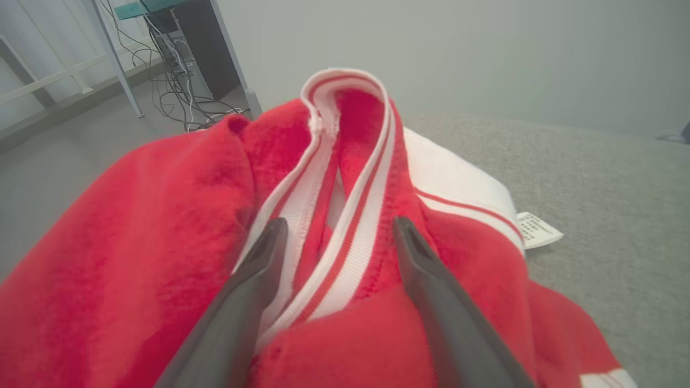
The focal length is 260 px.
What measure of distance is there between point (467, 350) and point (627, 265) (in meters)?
0.142

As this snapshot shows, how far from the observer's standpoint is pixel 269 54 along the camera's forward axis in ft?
2.293

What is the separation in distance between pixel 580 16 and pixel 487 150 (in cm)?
35.4

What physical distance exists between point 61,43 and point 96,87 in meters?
0.314

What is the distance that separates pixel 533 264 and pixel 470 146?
126mm

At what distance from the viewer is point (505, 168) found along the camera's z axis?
20.4 cm

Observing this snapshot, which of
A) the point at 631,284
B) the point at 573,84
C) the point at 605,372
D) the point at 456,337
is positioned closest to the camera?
the point at 456,337

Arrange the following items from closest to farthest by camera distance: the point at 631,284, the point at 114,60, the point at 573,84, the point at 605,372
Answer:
the point at 605,372 → the point at 631,284 → the point at 573,84 → the point at 114,60

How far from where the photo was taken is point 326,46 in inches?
23.87

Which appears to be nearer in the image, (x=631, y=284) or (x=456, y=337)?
(x=456, y=337)

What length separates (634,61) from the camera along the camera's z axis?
0.369m

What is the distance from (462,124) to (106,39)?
5.703ft

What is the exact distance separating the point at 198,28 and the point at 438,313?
175.6 cm

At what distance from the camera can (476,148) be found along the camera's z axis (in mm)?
230

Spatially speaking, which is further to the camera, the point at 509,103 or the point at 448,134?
the point at 509,103

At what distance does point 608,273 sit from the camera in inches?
5.12

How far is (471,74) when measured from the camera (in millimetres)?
498

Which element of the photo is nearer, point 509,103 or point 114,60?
point 509,103

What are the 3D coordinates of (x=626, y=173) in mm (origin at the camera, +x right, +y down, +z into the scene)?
(204, -23, 182)

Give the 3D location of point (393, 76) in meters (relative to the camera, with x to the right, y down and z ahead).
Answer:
(0.104, -0.283, 0.576)

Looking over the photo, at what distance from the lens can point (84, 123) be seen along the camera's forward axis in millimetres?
1652

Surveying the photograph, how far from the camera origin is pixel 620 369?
9.4 cm

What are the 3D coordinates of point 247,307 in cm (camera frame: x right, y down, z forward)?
(-2.6, 2.7, 6.9)
